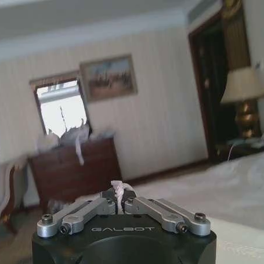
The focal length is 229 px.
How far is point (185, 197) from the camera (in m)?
1.364
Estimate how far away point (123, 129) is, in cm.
364.4
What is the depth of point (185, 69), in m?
3.672
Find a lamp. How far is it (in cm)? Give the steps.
Position in the image: (245, 93)
Edge pixels: (239, 130), (248, 67)
Size in pixels = sqrt((248 - 239)^2 + (130 - 67)^2) = 64 px
True size: about 67.8 cm
Depth = focal length * true size / size in pixels = 229 * 67.8 / 64 = 242.6 cm
